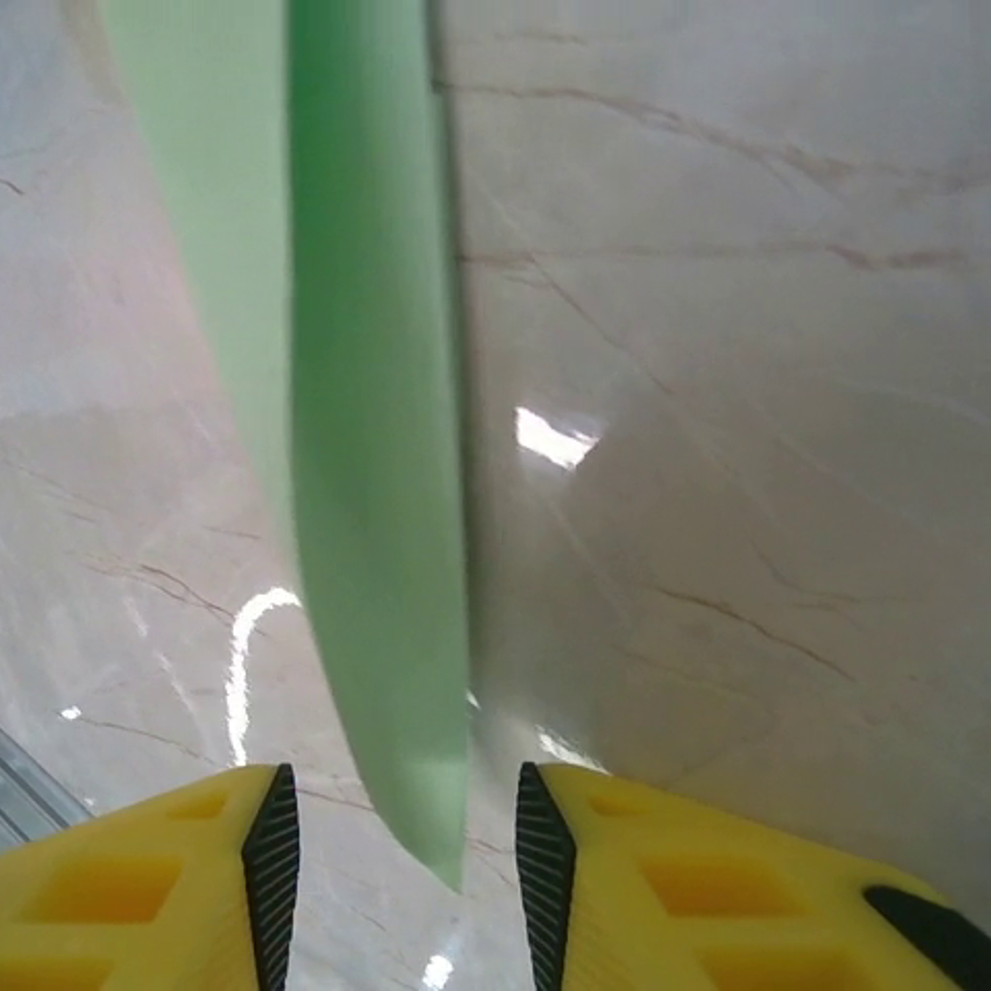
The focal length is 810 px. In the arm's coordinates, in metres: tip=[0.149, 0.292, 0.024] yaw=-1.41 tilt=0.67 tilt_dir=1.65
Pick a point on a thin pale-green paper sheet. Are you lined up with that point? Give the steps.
Thin pale-green paper sheet: pixel (290, 114)
Going straight down, the gripper lands at: (487, 727)
Gap right in the image ≈ -0.027 m
Gap up in the image ≈ 0.072 m
Image right, in the arm's axes = (cos(yaw), sin(yaw)) = (cos(-1.41), sin(-1.41)) = (0.160, -0.987)
Image up, in the arm's axes = (-sin(yaw), cos(yaw)) = (0.987, 0.160)
Move = gap right * image right + gap up * image up = -0.027 * (0.160, -0.987) + 0.072 * (0.987, 0.160) = (0.067, 0.038) m
Goal = tip + move = (0.149, 0.292) + (0.067, 0.038) = (0.216, 0.330) m
Length of the move = sqrt(0.067^2 + 0.038^2) = 0.077 m
Lined up (within 0.02 m)? 0.077 >= 0.02, so no
